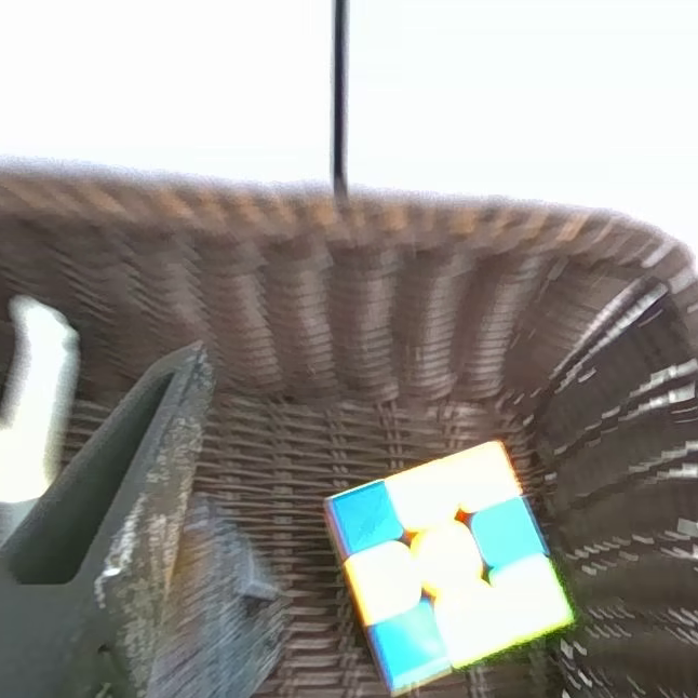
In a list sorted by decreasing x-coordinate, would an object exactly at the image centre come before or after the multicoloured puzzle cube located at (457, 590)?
After

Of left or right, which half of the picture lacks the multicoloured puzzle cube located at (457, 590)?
Left

